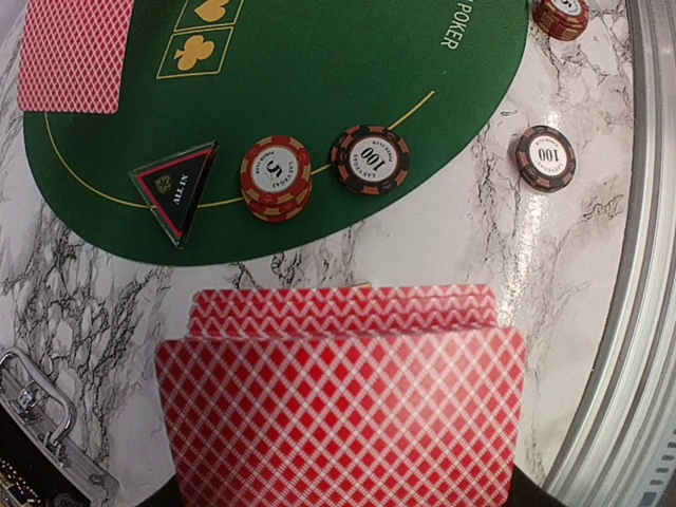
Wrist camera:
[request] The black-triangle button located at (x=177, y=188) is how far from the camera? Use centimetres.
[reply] 20.5 cm
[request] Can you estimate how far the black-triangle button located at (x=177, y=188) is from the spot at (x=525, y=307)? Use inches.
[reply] 8.8 in
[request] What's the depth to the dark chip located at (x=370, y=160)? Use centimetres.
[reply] 18.9 cm
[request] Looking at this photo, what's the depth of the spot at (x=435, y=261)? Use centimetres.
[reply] 19.4 cm
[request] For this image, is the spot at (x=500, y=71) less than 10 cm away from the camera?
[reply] No
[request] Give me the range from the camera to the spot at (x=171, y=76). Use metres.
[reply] 0.217 m
